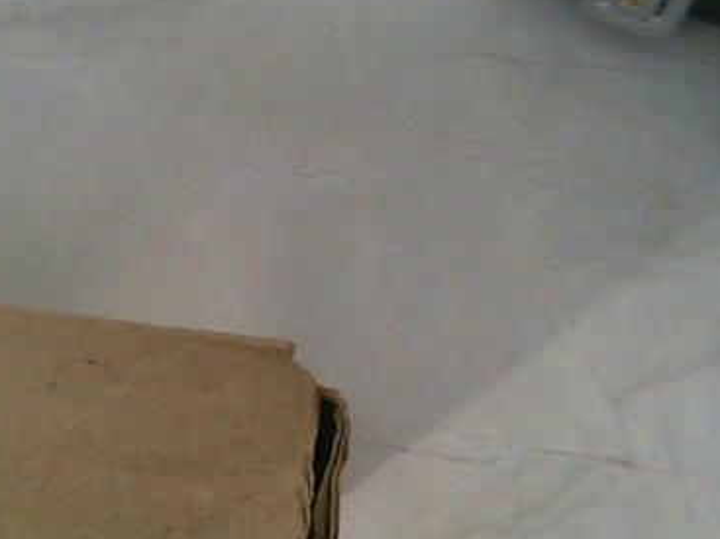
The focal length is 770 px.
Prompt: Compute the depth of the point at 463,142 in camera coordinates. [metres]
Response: around 0.239 m

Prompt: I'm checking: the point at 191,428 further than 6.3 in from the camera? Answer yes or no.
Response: no

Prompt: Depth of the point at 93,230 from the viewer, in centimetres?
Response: around 25.2 cm

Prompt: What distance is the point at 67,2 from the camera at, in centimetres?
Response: around 26.8 cm

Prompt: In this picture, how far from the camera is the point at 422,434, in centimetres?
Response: around 22.5 cm

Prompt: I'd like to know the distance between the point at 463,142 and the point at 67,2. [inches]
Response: around 5.8 in

